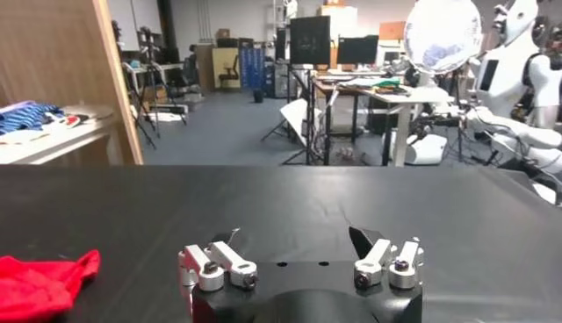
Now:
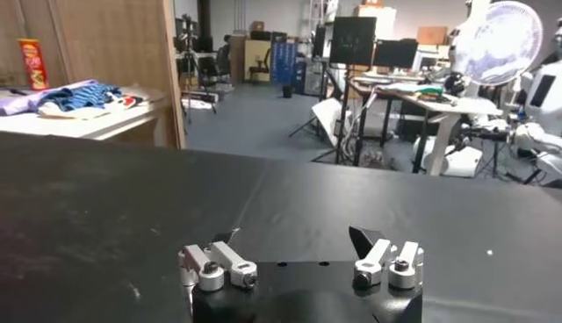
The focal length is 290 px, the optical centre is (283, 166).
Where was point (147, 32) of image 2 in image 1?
[91, 47]
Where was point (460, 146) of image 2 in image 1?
[422, 134]
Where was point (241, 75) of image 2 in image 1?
[212, 84]
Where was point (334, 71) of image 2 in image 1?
[299, 72]
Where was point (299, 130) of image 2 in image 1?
[270, 133]
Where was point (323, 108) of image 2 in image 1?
[292, 109]
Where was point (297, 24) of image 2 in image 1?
[262, 28]
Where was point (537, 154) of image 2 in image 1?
[491, 136]
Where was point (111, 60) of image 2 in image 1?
[56, 79]
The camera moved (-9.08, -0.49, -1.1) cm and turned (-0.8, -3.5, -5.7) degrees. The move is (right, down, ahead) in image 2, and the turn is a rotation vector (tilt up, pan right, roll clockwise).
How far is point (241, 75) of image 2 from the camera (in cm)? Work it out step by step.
Match in image 1: (212, 84)
Lens distortion: small
Corrected for the turn = (212, 84) rotated by (0.8, 3.5, 5.7) degrees = (239, 75)
Shift in x = 239 − 241 = -2 px, too small to triangulate
Depth ≈ 689.8 cm
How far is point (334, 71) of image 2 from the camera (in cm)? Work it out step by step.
Match in image 1: (299, 72)
Lens distortion: small
Corrected for the turn = (299, 72) rotated by (0.8, 3.5, 5.7) degrees = (327, 70)
Shift in x = 327 − 334 = -7 px, too small to triangulate
Depth ≈ 360.5 cm
